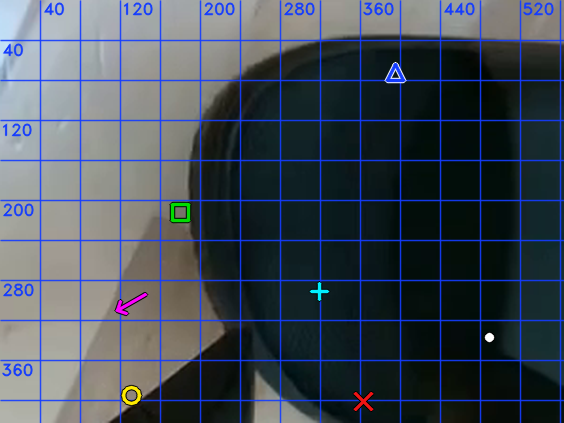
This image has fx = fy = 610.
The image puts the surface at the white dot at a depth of 117 mm.
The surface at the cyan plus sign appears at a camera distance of 134 mm.
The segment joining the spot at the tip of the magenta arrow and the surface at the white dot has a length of 90 mm.
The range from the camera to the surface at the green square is 153 mm.
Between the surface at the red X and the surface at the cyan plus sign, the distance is 27 mm.
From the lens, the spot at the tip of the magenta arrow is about 154 mm away.
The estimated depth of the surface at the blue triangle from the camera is 133 mm.
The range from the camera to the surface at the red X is 136 mm.
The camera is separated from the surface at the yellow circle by 159 mm.
